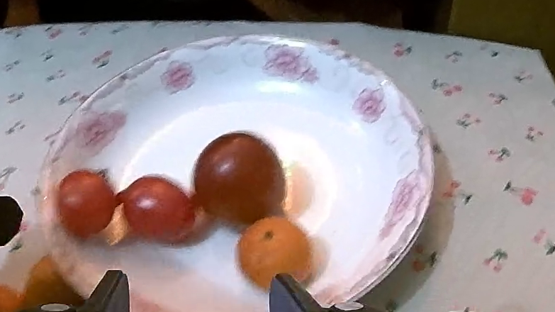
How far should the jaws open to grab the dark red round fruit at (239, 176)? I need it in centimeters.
4.1

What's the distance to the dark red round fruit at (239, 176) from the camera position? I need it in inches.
8.7

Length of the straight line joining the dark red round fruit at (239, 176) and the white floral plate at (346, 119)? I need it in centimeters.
8.2

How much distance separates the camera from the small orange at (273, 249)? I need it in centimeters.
20.3

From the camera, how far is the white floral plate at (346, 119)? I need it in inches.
10.5

